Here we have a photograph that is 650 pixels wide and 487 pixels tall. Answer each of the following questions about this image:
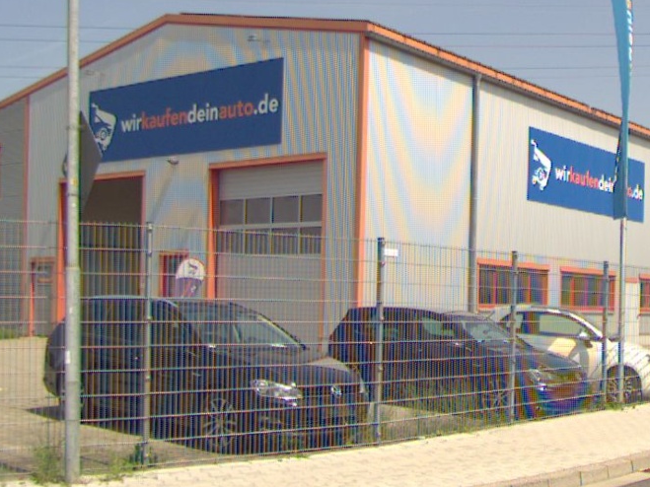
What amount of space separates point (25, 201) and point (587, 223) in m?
17.9

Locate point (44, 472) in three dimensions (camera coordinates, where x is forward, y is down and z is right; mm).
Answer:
(8059, 1777, -2232)

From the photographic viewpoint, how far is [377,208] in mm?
23090

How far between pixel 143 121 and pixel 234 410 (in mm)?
19279

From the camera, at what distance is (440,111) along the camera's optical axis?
25.0 m

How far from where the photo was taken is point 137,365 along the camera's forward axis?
8615 mm

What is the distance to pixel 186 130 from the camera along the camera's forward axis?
26.6 meters

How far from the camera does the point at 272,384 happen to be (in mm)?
9612

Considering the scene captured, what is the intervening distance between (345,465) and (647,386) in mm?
8017

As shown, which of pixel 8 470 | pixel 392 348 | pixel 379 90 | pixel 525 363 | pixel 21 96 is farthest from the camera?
pixel 21 96

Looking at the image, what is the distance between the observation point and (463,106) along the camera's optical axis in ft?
84.4

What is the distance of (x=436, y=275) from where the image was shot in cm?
2478

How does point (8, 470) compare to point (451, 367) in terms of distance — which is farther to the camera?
point (451, 367)

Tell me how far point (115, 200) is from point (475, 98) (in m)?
14.2

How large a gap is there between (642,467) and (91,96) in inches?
922

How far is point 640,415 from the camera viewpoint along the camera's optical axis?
12197 mm

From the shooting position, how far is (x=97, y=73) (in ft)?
96.6

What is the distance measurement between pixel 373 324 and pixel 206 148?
1682cm

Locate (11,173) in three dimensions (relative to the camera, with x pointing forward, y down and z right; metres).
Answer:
(32.49, -2.10, -9.85)

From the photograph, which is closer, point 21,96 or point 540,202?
point 540,202

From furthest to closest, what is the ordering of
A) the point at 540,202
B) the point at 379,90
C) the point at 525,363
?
the point at 540,202 > the point at 379,90 > the point at 525,363

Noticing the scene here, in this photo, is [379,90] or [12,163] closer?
[379,90]

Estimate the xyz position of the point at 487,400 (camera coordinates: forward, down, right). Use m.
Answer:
(11.49, 1.82, 1.97)
